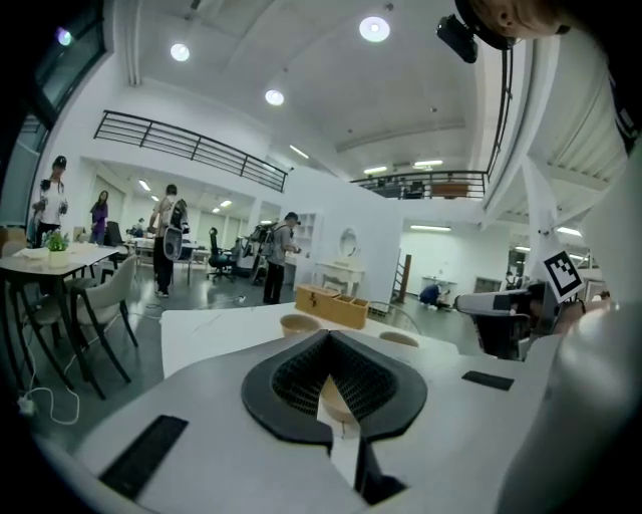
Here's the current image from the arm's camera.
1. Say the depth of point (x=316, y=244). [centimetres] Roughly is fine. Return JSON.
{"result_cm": 356}
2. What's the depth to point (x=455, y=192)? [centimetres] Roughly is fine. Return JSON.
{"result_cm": 296}
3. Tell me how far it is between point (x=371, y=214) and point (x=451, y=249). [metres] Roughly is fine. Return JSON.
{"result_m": 3.05}
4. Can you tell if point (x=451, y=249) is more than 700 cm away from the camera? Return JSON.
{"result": false}
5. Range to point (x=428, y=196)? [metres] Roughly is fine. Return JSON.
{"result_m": 3.48}
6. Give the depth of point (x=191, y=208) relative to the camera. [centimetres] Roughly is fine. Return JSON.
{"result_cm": 546}
